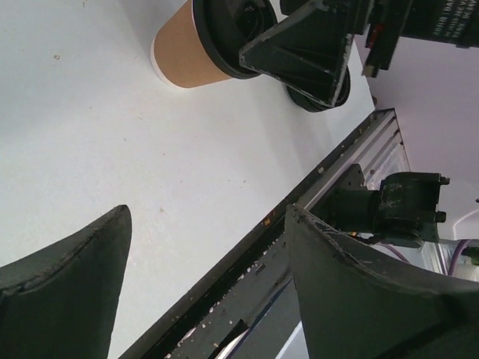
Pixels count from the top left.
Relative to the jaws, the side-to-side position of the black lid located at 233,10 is 0.019 m right.
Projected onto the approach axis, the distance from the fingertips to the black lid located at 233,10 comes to 0.179 m.
